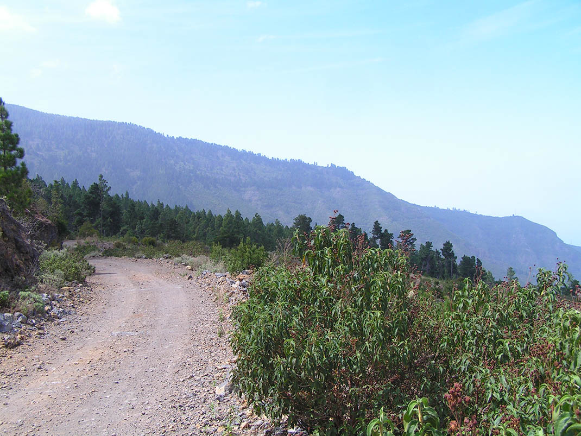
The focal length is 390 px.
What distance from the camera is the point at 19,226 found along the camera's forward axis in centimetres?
1197

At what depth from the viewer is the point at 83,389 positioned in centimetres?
575

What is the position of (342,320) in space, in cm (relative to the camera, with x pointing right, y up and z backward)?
(49, -96, -362)

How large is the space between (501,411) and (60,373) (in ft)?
21.0

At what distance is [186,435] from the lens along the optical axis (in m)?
4.65

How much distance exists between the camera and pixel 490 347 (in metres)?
3.54

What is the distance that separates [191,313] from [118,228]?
42.7m

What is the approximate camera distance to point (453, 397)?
2.61m

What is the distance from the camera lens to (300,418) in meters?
3.89

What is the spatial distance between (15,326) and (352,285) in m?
7.40

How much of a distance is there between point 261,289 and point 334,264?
0.87 meters

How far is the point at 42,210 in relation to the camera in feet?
92.4

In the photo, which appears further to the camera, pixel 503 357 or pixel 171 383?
pixel 171 383

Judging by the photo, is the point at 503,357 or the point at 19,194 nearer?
the point at 503,357

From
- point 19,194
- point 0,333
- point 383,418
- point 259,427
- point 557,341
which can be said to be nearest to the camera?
point 383,418

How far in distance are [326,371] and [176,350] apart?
5.05 m

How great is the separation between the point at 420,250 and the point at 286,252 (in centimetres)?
4763

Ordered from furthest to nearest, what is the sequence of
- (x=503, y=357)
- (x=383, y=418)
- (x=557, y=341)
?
(x=503, y=357)
(x=557, y=341)
(x=383, y=418)

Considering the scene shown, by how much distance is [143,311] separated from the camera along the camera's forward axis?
10.5 meters

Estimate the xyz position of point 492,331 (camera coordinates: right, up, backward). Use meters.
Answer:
(1.85, -1.04, -3.55)

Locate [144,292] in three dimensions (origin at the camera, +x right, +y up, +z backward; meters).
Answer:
(-4.91, -2.50, -13.04)

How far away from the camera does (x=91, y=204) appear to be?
46.1 metres

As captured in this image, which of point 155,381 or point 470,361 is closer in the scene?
point 470,361
